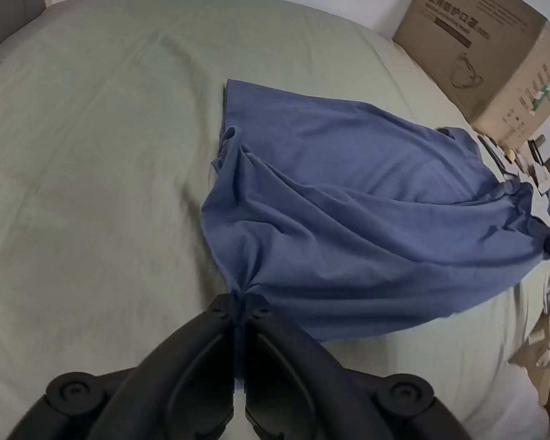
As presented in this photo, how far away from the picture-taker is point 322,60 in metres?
0.402

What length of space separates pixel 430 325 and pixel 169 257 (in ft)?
0.907

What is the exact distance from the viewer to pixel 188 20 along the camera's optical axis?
0.371 meters

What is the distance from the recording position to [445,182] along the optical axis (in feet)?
1.032

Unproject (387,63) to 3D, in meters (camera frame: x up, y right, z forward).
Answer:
(0.437, 0.346, 0.539)

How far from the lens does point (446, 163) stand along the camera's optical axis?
346 millimetres

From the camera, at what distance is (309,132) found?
0.897 feet

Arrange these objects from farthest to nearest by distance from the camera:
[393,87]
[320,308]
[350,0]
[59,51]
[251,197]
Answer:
[350,0], [393,87], [59,51], [251,197], [320,308]

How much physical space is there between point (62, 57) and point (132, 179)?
35.6 cm

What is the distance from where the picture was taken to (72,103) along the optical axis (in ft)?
0.659

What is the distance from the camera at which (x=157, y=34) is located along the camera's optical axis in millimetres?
315

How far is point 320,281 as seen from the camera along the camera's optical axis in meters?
0.177

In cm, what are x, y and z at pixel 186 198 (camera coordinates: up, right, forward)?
(1.9, -7.8, 19.8)

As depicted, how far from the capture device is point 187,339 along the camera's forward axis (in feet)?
0.234

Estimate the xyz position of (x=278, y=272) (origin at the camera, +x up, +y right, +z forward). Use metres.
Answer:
(-0.038, 0.003, 0.168)

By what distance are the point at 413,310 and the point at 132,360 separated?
240 mm

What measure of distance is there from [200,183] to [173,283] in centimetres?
9.5

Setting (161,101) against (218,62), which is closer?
(161,101)

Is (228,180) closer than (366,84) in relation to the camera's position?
Yes

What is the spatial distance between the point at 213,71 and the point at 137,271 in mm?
292

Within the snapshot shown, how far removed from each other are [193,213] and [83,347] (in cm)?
14.8

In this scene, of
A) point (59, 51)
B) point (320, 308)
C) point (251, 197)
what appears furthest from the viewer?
point (59, 51)

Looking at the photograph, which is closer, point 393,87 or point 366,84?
point 366,84
